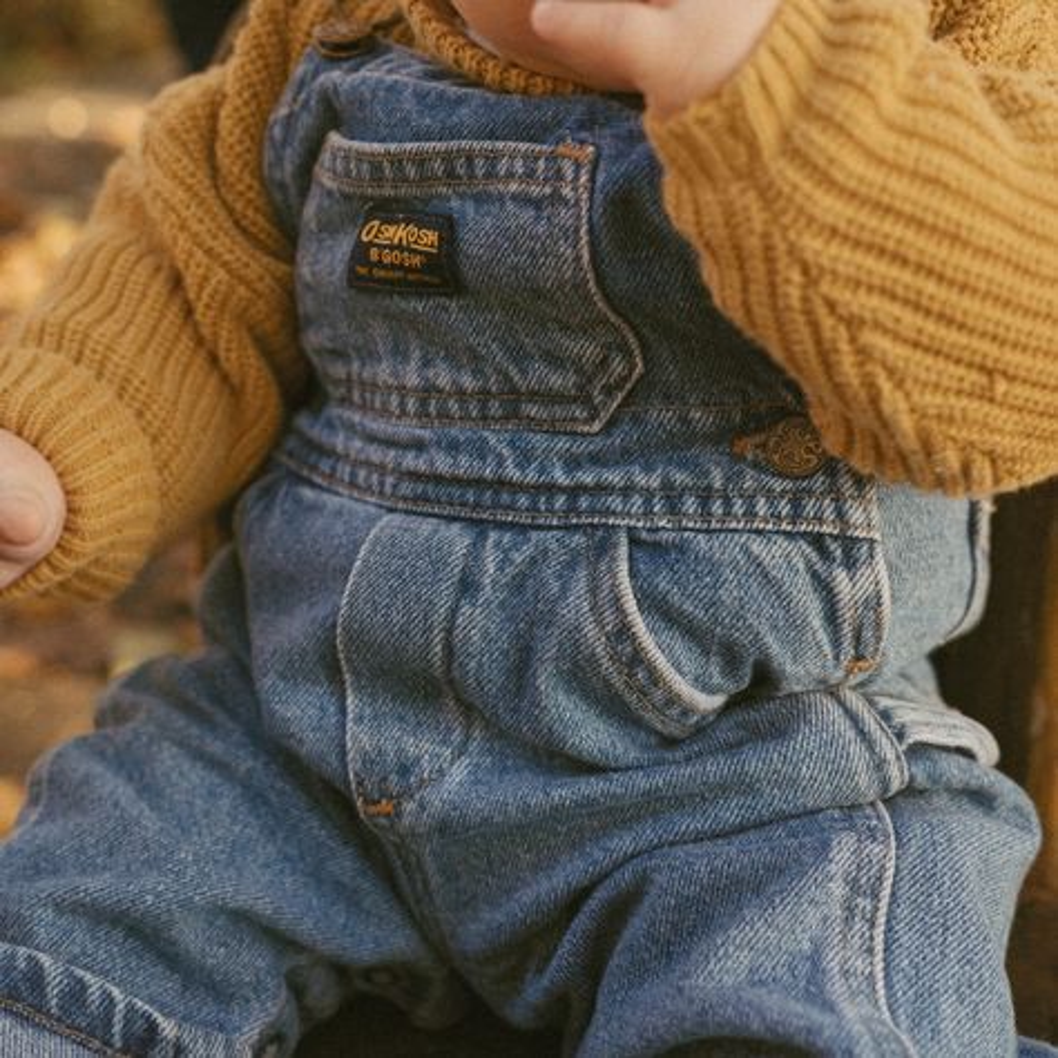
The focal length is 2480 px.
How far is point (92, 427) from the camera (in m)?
0.933
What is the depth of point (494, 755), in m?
0.865
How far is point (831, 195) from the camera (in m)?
0.746
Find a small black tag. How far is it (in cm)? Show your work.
Pixel: (405, 253)
Edges: (353, 248), (451, 257)
Apparent size = sqrt((451 - 353)^2 + (257 - 248)^2) = 98 px
Physical size ≈ 3.5 cm
Distance = focal length * physical size / apparent size = 2480 * 3.5 / 98 = 88.6 cm
